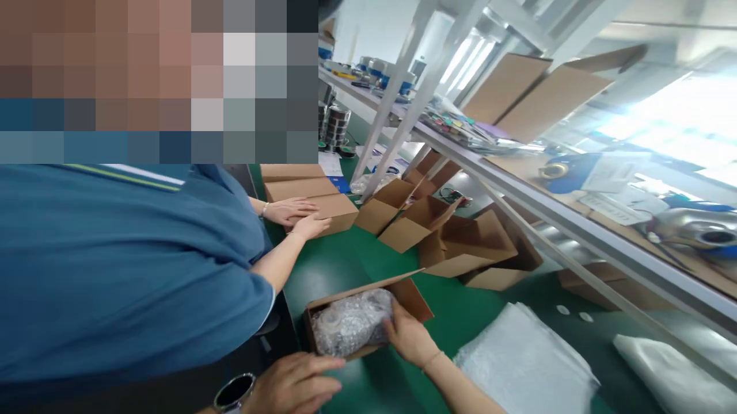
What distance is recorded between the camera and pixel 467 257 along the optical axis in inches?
21.44

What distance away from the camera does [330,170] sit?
99.8 cm

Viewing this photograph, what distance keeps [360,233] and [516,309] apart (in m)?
0.63

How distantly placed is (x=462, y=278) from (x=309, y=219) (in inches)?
24.30

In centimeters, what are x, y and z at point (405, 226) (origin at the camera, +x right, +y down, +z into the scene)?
(12.7, 7.0, 56.8)

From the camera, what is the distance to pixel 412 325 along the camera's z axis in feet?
1.11

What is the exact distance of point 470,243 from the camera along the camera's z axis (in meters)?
0.64

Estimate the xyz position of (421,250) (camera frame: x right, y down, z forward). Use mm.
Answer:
(209, 206, 676)

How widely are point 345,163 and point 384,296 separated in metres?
0.95

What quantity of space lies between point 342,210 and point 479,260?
469 millimetres

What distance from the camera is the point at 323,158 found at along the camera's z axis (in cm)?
109.1

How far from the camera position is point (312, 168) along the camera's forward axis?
2.246 ft

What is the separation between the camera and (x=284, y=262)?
0.34 meters

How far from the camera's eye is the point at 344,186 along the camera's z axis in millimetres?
900

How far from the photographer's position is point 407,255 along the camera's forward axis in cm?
68.7

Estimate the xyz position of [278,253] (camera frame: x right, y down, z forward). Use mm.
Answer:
(-169, 114, 346)
